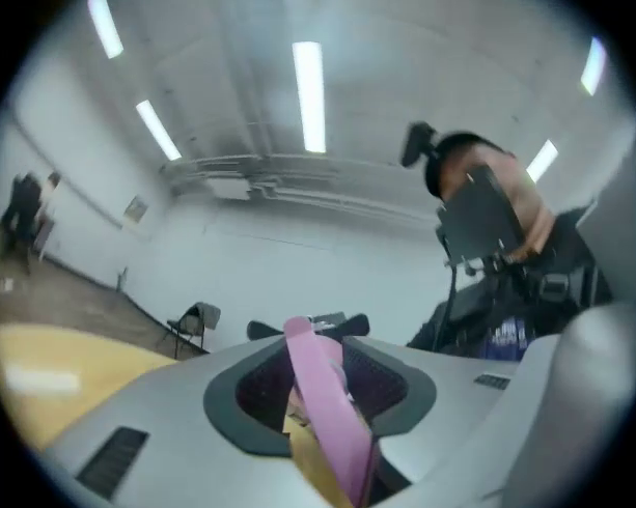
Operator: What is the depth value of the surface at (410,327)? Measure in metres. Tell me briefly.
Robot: The depth is 2.34m.
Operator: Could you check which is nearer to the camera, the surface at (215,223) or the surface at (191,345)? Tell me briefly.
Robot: The nearer one is the surface at (191,345).
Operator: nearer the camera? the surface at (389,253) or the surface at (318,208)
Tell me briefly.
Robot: The surface at (389,253) is nearer the lens.
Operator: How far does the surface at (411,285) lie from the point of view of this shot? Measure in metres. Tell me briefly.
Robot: Around 2.65m.
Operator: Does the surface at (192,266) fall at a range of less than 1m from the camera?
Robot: No.
